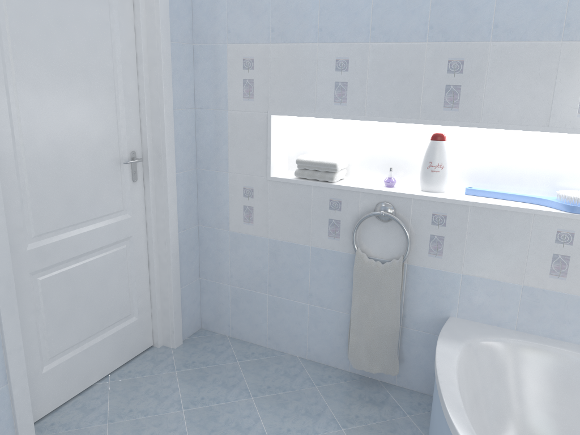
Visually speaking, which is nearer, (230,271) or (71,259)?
(71,259)

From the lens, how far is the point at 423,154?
2430 mm

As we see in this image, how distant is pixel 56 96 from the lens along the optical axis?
2105 millimetres

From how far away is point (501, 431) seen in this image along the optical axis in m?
2.10

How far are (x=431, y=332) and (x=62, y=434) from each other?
173 cm

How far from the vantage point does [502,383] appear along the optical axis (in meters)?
2.15

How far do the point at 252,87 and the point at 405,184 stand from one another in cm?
92

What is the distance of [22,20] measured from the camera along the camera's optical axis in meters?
1.93

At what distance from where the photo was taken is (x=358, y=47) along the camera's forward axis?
7.42 feet

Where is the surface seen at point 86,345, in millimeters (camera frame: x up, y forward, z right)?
(-626, 2451, -991)

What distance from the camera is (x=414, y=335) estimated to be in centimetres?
247

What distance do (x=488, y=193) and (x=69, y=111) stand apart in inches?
74.1

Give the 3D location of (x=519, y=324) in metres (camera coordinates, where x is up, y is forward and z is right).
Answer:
(-0.47, 2.22, 1.02)

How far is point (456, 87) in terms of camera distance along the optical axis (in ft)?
6.93

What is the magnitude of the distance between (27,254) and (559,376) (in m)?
2.27

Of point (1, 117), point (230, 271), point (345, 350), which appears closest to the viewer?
point (1, 117)

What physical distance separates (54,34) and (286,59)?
1020 mm

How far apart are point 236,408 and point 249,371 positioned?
1.00ft

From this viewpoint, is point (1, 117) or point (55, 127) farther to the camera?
point (55, 127)

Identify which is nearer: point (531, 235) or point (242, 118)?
point (531, 235)

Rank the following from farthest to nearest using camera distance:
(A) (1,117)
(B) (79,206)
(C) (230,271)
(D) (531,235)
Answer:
(C) (230,271) > (B) (79,206) > (D) (531,235) > (A) (1,117)

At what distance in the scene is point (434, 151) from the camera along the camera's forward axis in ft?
7.53

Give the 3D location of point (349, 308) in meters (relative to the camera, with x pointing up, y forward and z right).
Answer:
(-0.47, 2.60, 0.31)
